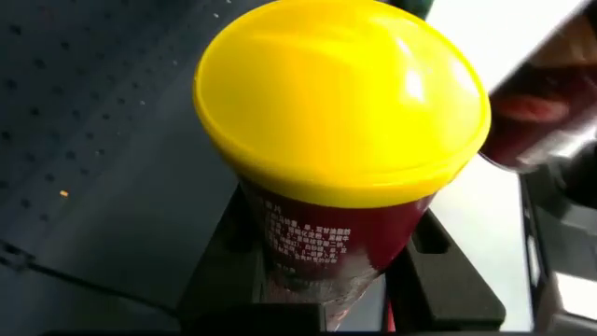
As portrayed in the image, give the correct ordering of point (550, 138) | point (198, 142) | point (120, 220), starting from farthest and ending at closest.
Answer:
1. point (198, 142)
2. point (120, 220)
3. point (550, 138)

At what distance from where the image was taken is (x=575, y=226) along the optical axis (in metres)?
0.45

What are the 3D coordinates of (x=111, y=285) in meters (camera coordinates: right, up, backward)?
(-0.145, -0.087, -0.242)

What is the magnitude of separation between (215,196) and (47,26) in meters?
0.18

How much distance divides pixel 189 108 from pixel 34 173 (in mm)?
161

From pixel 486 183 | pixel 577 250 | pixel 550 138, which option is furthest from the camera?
pixel 486 183

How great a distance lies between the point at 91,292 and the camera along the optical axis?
0.24m

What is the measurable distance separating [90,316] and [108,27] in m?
0.25

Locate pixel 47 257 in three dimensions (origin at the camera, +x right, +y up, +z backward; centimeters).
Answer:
(-20.2, -6.6, -24.9)

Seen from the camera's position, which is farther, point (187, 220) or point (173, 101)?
point (173, 101)

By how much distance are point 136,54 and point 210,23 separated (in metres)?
0.16

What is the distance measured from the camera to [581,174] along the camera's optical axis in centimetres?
43.9

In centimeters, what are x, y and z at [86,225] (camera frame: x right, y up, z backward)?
(-18.2, -4.4, -26.7)

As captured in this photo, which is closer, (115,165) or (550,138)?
(550,138)

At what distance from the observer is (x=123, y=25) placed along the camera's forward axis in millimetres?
302

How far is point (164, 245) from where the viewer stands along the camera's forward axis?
0.862 feet

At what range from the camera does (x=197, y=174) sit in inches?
12.09

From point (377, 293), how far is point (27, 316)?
262 millimetres

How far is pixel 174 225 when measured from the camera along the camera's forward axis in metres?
0.27

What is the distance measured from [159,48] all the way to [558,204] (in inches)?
23.39

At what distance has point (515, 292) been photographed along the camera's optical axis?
416mm

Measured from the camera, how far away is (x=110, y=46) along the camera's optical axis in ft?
0.96

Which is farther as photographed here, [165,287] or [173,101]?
[173,101]
